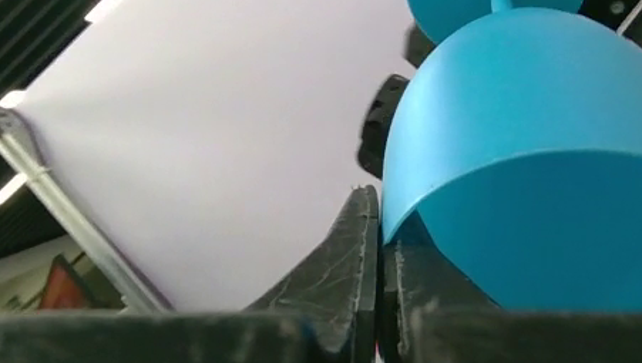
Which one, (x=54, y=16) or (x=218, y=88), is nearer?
(x=218, y=88)

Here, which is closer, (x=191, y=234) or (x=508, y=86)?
(x=508, y=86)

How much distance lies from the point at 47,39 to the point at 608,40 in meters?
2.884

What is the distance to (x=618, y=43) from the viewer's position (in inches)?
5.12

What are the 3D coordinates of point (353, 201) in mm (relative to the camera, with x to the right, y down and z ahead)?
(7, 4, 133)

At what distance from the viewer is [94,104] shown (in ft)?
3.016

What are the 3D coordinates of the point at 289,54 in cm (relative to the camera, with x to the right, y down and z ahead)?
(-4.1, -17.3, 83.9)

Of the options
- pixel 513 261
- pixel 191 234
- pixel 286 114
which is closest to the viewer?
pixel 513 261

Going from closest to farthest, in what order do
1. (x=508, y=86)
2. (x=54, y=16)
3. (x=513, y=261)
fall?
(x=508, y=86)
(x=513, y=261)
(x=54, y=16)

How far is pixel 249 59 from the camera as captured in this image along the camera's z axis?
33.62 inches

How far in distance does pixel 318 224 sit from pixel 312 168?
0.256ft

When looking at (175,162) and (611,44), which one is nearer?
(611,44)

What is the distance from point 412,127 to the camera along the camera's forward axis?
0.427 ft

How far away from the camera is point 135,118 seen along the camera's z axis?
908 millimetres

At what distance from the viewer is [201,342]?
35mm

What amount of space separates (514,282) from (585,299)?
1.8 centimetres

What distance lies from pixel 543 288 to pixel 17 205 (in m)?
4.102

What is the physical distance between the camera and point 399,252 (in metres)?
0.101

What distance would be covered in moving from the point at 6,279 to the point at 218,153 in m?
3.667

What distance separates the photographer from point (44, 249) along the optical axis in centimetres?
418.7

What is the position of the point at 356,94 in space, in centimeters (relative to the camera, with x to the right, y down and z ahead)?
(5.0, -11.8, 82.6)

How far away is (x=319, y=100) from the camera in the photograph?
0.840 meters

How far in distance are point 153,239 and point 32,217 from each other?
344.4 centimetres
